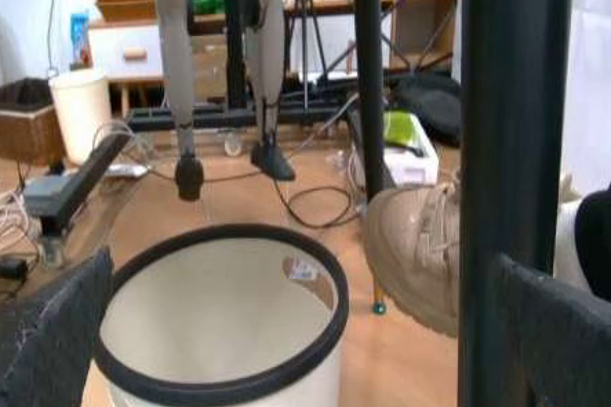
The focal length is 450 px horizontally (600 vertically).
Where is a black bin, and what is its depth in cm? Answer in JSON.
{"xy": [224, 386], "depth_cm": 31.3}
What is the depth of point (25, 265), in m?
1.36
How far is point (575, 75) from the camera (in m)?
1.19
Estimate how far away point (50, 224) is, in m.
1.33
